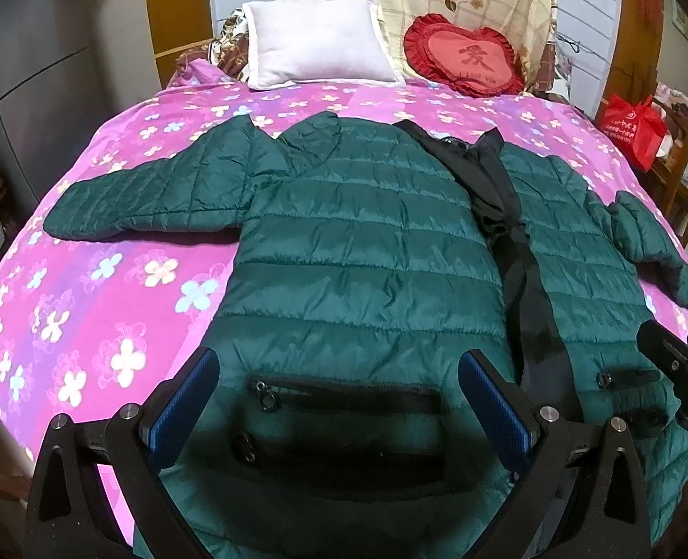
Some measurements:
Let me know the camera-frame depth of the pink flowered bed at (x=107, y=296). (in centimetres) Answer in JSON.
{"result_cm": 21.9}
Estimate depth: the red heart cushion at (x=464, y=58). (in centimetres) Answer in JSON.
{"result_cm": 71.3}
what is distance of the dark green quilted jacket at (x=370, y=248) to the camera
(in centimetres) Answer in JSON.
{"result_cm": 22.2}
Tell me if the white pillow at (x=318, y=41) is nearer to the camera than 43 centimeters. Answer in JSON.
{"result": false}
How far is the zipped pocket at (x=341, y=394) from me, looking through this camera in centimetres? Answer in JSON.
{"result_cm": 15.7}
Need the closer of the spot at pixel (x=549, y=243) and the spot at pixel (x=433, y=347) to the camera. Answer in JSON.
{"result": "spot at pixel (x=433, y=347)"}
